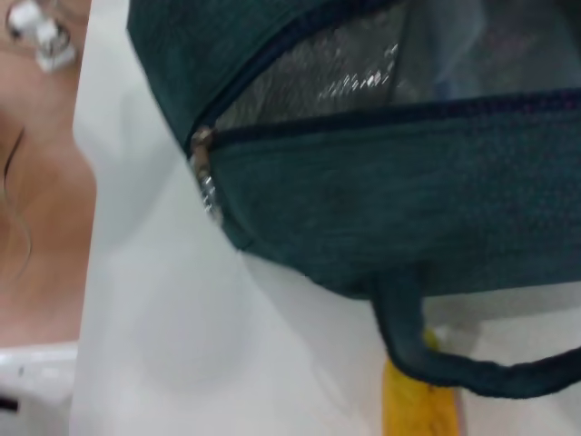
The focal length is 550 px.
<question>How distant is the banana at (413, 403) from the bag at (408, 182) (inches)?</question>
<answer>6 in.</answer>
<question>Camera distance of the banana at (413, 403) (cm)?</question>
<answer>27 cm.</answer>
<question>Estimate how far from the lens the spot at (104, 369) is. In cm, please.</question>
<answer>33 cm.</answer>
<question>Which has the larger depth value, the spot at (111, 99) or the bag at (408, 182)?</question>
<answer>The spot at (111, 99).</answer>
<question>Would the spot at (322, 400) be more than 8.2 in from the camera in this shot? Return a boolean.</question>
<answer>True</answer>
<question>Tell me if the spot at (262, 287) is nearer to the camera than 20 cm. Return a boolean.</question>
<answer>False</answer>
